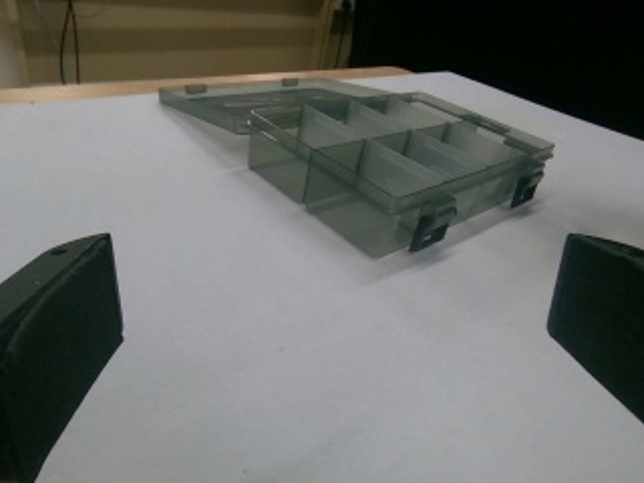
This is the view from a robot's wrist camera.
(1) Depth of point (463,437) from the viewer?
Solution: 165 millimetres
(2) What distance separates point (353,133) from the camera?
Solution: 293 millimetres
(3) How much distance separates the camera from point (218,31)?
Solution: 1587 millimetres
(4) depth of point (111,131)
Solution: 321 millimetres
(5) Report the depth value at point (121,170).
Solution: 277 millimetres
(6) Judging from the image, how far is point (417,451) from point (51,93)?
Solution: 449 millimetres
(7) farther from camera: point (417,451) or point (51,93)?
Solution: point (51,93)
